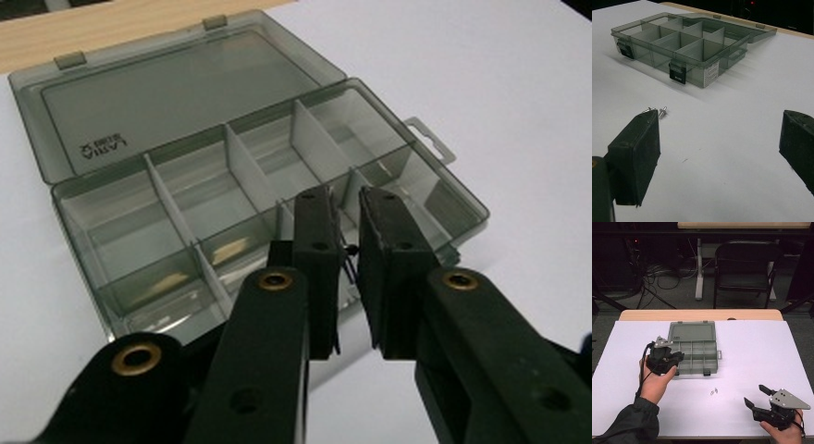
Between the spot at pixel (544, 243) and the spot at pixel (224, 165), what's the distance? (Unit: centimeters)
22.0 cm
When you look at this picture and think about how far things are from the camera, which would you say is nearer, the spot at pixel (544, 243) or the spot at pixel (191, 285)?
The spot at pixel (191, 285)
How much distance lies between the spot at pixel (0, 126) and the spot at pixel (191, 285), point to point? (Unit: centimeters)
17.7 cm
